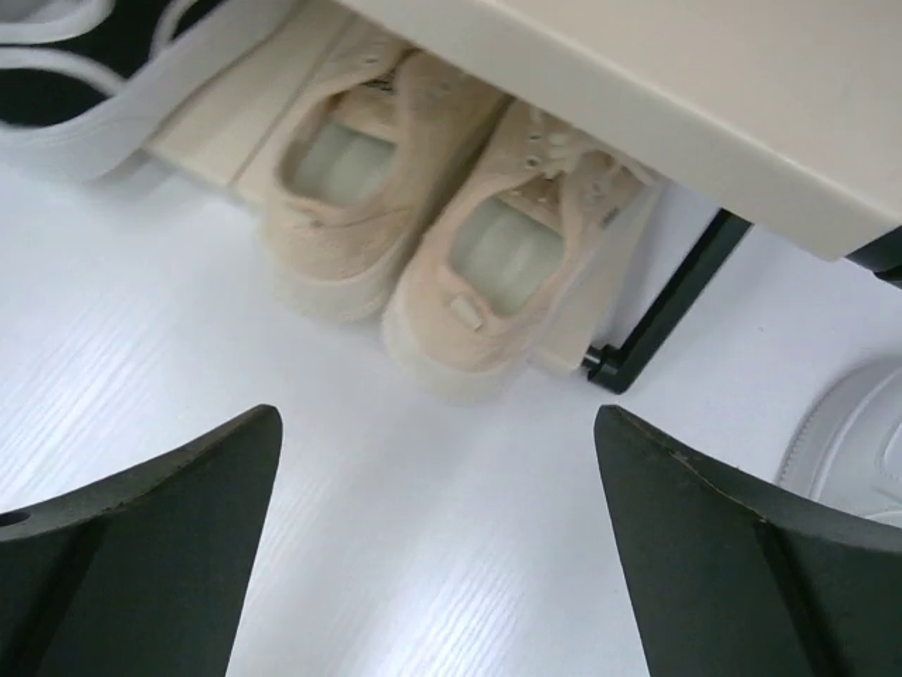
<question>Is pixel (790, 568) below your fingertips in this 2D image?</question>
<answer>yes</answer>
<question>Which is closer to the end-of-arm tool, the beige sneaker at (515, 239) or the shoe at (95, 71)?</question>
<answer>the beige sneaker</answer>
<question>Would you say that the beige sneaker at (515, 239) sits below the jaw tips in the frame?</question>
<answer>no</answer>
